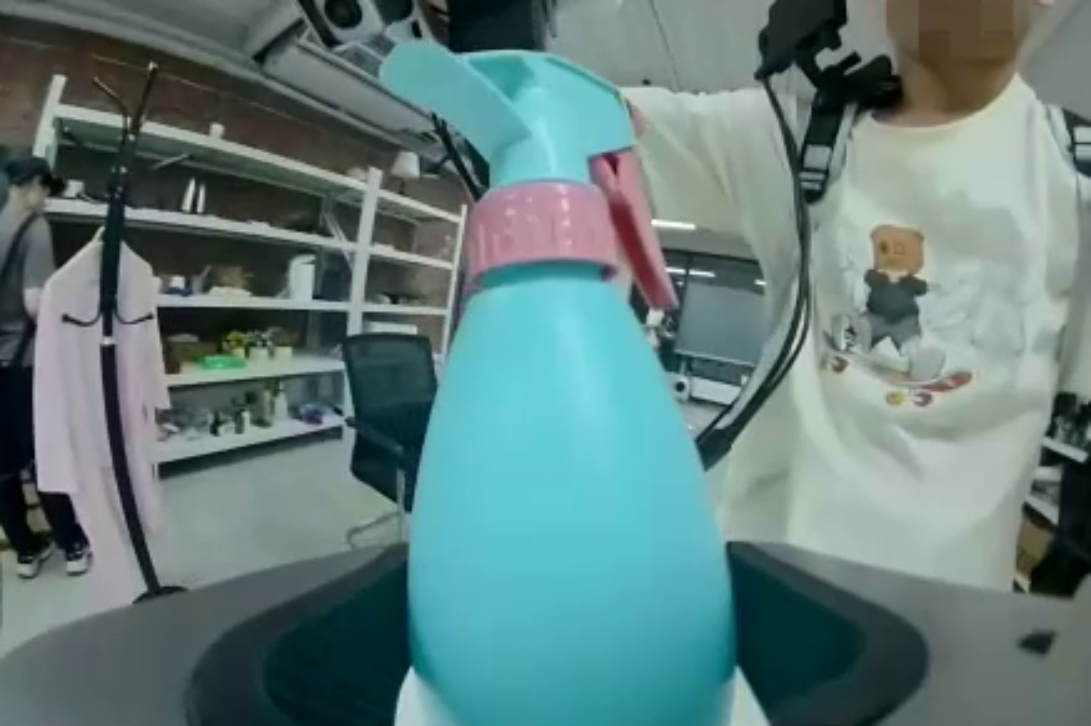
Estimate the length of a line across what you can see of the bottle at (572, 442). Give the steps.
Real size ≈ 5.0 cm
Opposite edges: (426, 450), (687, 436)
Size in the image = √((687 - 426)² + (450 - 436)²) = 261 px
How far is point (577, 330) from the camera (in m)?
0.068
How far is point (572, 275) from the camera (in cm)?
7.3
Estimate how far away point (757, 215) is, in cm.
34.5
